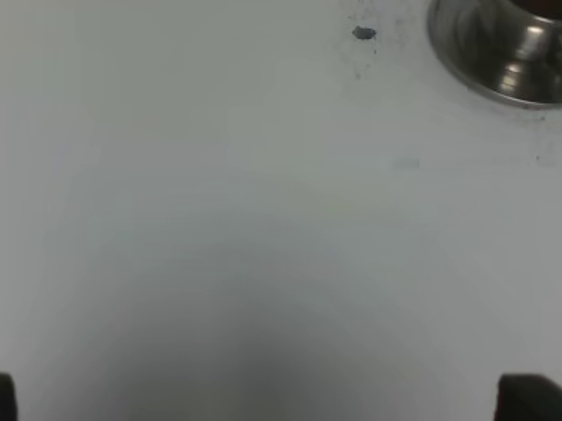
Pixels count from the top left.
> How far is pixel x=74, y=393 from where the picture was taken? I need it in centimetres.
34.1 cm
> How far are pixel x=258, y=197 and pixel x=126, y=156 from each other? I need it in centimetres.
6.0 cm
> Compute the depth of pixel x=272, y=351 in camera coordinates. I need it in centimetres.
35.7 cm
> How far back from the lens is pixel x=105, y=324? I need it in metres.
0.355 m
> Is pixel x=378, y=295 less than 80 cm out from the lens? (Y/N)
Y
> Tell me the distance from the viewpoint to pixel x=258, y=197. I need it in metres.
0.390 m
